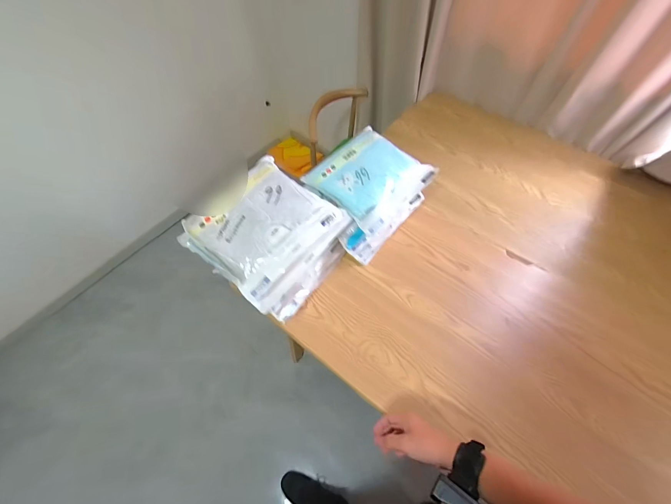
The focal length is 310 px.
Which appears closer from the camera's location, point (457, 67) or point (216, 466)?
point (457, 67)

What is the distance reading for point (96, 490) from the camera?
1.334 meters

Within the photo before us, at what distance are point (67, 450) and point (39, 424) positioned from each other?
7.61 inches

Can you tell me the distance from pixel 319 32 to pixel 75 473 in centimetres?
254.5

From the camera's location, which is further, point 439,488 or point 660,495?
point 660,495

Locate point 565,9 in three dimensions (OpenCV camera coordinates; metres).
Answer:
(0.658, -0.693, 0.872)

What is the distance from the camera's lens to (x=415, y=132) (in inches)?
46.28

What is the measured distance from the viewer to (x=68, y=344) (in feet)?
5.112

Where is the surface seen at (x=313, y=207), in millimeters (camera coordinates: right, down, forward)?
(-50, -101, 704)

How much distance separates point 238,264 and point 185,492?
4.344 ft

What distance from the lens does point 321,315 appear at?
81.9cm

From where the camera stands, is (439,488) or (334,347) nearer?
(439,488)

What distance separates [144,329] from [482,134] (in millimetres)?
1828

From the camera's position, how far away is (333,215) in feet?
2.328

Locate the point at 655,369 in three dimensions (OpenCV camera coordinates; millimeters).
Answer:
(785, 288, 748)

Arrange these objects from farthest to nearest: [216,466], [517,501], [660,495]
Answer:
[216,466] > [660,495] > [517,501]

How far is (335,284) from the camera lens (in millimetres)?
869

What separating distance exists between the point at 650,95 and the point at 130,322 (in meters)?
2.282

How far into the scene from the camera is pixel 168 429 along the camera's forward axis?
145.5 cm

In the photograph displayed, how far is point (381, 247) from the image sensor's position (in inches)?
35.78

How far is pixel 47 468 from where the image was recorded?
4.500 feet

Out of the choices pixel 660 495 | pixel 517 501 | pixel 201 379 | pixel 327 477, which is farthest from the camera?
pixel 201 379

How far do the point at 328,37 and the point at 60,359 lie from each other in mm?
2250
